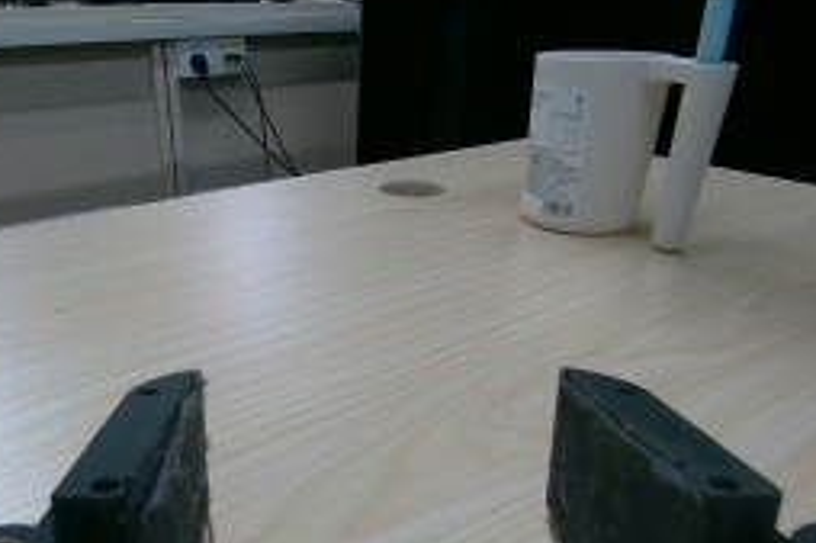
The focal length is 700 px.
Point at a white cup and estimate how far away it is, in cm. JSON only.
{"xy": [602, 88], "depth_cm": 37.2}
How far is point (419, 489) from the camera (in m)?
0.208
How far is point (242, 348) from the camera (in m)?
0.287
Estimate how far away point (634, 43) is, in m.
1.098
